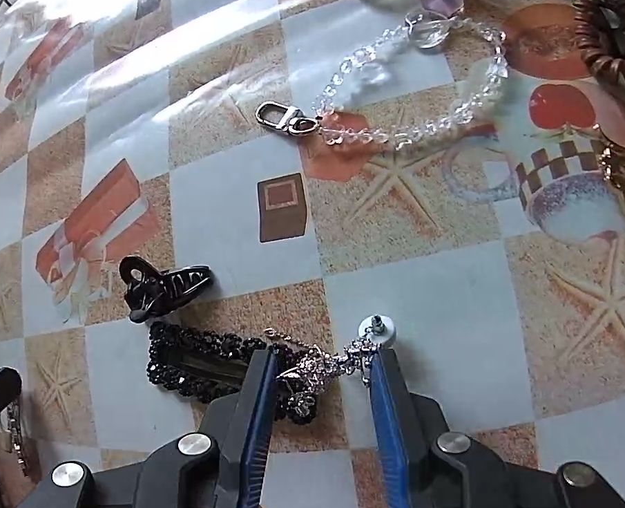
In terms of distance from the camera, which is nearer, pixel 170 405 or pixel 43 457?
pixel 170 405

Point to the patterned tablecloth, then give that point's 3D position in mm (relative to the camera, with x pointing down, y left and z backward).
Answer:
(573,339), at (29, -89, -123)

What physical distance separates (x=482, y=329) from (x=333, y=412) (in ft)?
0.200

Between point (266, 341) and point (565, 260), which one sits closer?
point (565, 260)

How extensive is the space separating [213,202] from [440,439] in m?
0.138

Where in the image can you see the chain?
[18,436]

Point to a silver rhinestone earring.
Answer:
(315, 374)

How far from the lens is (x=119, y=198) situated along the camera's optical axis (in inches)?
7.97

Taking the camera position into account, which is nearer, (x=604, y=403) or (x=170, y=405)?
(x=604, y=403)

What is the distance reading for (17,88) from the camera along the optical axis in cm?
27.1

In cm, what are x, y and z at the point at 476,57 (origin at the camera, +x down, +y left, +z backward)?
(-8.0, -6.6, -14.9)

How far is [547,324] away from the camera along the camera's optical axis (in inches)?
5.00

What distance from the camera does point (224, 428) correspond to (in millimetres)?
83

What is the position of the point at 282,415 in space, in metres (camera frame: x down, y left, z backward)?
(0.059, 0.011, -0.147)

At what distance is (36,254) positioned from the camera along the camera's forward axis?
0.225 m

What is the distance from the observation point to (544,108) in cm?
13.7

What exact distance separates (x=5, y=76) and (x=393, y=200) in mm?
362

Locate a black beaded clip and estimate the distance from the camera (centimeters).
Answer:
(193,366), 16.3 centimeters

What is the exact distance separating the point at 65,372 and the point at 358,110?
0.661 feet

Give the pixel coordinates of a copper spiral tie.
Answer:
[616, 27]

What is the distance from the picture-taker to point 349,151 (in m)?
0.162

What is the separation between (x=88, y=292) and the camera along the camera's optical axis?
0.659 ft

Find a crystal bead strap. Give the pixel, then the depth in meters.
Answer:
(401, 90), 0.158 meters
